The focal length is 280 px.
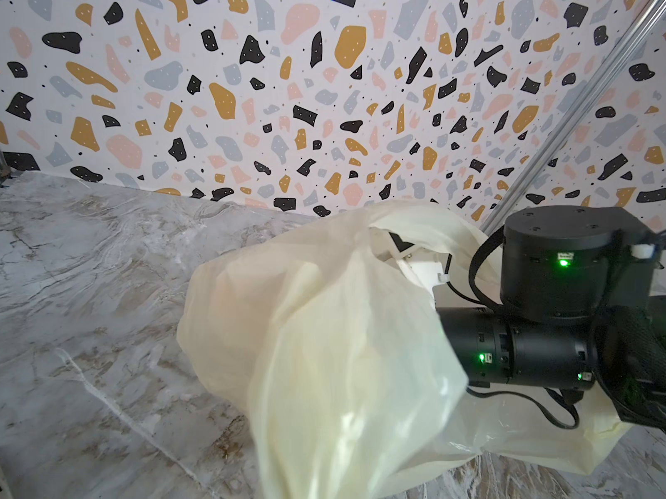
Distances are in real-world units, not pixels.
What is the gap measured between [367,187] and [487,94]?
1.060 ft

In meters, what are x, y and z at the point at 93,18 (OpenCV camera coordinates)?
(-0.347, -0.314, 0.391)

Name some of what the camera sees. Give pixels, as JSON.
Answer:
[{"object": "bag", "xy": [331, 345]}]

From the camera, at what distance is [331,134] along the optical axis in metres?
0.618

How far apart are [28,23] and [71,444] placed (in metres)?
0.518

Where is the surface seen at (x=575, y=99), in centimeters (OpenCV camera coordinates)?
(59.4, -34.8, 75.8)

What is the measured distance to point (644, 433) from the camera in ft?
1.766

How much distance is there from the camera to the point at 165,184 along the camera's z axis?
558 mm

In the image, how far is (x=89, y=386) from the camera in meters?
0.265

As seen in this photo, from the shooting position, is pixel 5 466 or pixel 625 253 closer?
pixel 625 253

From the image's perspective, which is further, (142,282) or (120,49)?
(120,49)

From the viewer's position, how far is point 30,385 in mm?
246

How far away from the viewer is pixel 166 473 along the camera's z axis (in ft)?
0.791

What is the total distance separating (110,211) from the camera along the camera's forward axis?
0.451 metres

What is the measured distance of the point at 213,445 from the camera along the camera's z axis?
27.1cm

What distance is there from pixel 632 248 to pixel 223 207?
57.4cm

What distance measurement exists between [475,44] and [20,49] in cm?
77.6

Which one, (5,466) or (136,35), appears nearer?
(5,466)
